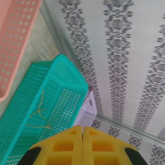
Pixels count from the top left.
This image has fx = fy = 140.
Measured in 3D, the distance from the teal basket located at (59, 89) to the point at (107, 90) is 22.9 centimetres.
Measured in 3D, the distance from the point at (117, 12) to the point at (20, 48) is 23.7 centimetres.
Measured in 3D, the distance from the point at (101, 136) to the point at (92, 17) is 35.8 centimetres.
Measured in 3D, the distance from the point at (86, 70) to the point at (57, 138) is 52.4 centimetres.
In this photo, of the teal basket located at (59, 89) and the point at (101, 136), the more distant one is the teal basket located at (59, 89).
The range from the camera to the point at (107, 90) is 64.5 centimetres.
